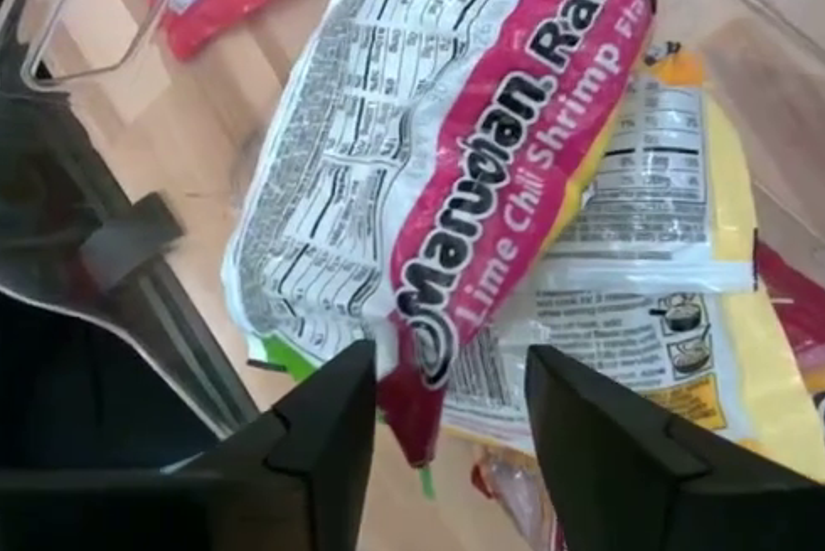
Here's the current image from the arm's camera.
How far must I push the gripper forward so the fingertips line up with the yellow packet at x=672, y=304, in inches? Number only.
0.7
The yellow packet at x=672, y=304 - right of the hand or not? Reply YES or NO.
YES.
